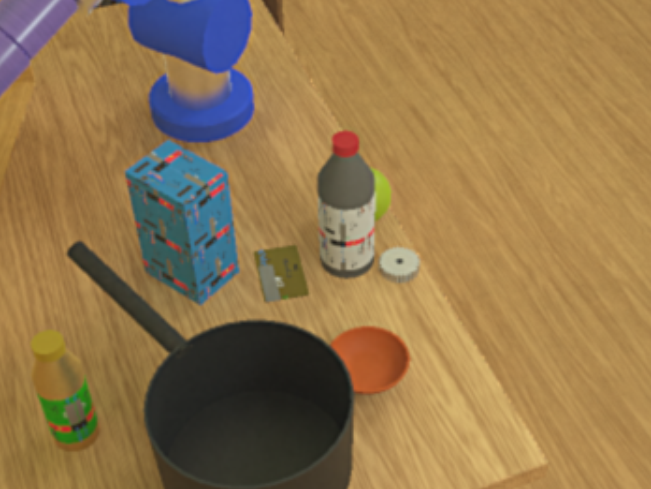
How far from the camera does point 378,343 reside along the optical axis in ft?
4.030

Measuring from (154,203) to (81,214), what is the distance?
224 millimetres

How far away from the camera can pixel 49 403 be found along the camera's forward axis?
1095 mm

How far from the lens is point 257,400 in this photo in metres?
1.187

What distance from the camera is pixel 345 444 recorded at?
103.4cm

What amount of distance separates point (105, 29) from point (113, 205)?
39.5 cm

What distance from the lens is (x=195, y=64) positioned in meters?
1.423

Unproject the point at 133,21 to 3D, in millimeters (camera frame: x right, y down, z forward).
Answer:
(-243, -283, 1420)

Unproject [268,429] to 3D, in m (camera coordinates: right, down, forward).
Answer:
(-0.060, 0.196, 1.159)

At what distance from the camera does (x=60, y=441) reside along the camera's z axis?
3.747ft

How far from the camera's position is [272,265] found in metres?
1.333

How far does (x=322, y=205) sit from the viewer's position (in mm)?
1248

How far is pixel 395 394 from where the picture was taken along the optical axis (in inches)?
46.92

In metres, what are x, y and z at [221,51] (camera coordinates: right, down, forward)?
(-0.132, -0.247, 1.419)
